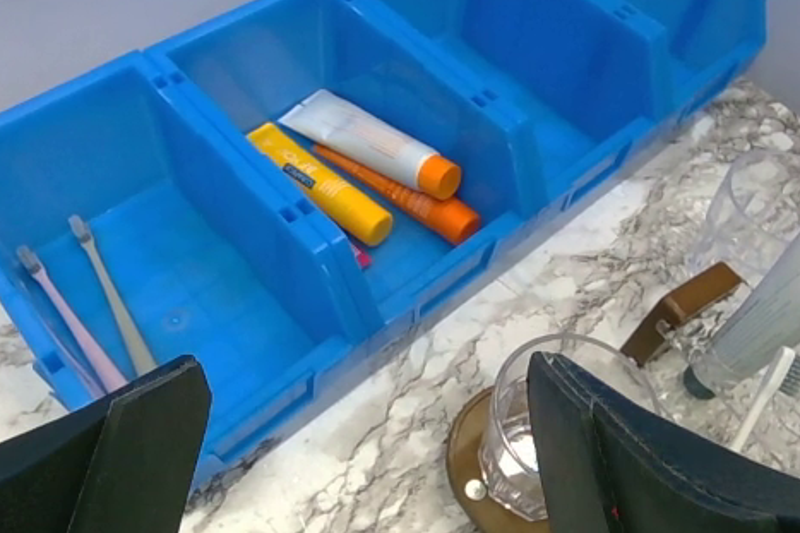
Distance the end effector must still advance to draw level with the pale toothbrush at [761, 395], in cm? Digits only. 7.7
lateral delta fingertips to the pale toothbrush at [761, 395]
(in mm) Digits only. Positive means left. -177
